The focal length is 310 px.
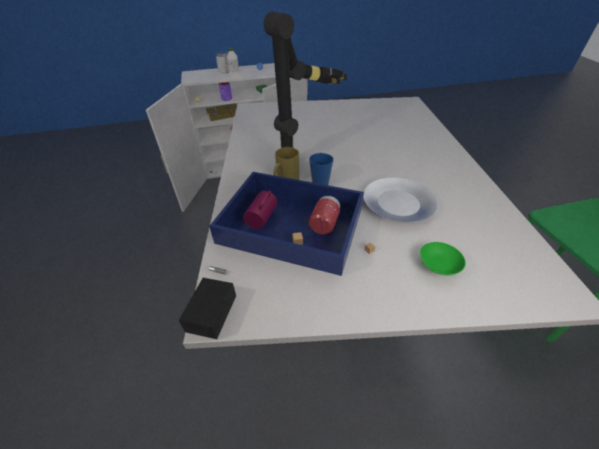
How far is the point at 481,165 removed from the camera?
2550 millimetres

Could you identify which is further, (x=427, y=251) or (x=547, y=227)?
(x=547, y=227)

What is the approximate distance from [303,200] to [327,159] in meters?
0.179

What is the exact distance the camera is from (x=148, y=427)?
1218 mm

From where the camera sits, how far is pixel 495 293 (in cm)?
81.0

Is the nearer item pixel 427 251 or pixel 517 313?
pixel 517 313

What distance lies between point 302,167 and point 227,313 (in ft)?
2.297

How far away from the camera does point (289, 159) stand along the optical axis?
1.095 m

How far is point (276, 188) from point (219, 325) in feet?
1.774

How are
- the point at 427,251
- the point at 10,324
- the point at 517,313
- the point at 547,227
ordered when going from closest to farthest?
the point at 517,313, the point at 427,251, the point at 547,227, the point at 10,324

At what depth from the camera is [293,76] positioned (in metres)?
1.113

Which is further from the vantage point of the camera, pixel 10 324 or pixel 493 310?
pixel 10 324

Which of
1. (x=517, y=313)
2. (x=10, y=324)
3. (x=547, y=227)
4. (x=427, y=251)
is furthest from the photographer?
(x=10, y=324)

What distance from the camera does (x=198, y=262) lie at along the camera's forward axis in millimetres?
1835

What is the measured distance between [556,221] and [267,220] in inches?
50.99

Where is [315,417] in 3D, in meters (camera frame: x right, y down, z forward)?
(0.064, 0.769, 1.234)

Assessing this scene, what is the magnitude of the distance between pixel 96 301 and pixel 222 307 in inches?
51.15

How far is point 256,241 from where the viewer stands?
0.880m

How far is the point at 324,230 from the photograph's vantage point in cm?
95.2

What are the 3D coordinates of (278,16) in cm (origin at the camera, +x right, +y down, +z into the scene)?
(-6.2, -60.3, 90.1)

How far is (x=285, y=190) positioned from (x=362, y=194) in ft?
0.901

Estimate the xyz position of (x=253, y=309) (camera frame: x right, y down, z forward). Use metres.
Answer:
(-0.116, 0.215, 0.786)

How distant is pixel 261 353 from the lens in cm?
142.8
